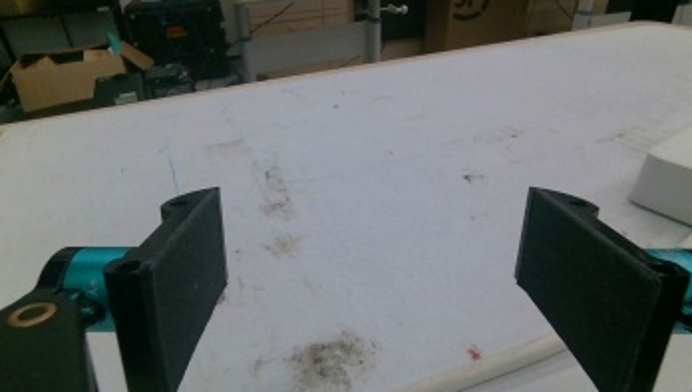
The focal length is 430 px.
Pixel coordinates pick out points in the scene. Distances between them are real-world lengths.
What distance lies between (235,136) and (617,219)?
25.8 cm

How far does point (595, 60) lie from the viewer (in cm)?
47.6

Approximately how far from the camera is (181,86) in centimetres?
160.2

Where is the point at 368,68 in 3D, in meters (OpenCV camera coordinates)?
(0.024, -0.138, 0.475)

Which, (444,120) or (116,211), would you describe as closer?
(116,211)

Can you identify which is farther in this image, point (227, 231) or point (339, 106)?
point (339, 106)

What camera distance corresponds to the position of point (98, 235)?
0.227 m

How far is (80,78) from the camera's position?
79.05 inches

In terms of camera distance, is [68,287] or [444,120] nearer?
[68,287]

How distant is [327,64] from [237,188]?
73.21 inches

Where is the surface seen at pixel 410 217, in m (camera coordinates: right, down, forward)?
(0.035, 0.012, 0.236)

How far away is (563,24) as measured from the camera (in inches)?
107.38

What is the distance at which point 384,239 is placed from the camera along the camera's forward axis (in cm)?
21.9

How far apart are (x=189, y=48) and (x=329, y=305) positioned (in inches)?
105.63

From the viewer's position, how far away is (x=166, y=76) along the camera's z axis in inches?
63.26

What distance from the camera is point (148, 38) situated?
2.450 m

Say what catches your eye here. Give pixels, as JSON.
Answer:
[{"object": "cord", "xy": [430, 391]}]
